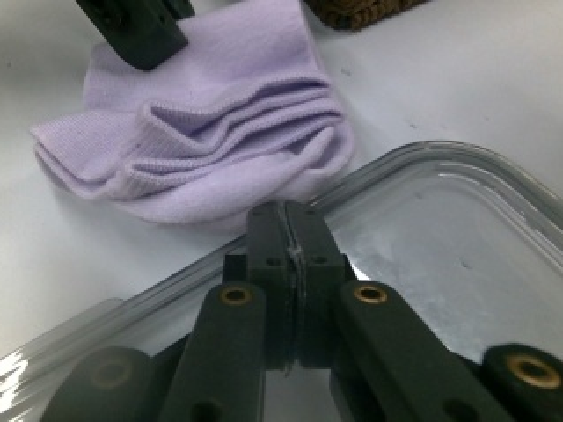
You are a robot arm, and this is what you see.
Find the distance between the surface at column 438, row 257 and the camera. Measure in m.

It's 0.116 m away.

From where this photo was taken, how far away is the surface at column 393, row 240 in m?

Looks like 0.120 m.

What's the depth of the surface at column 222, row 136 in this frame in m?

Around 0.103 m.

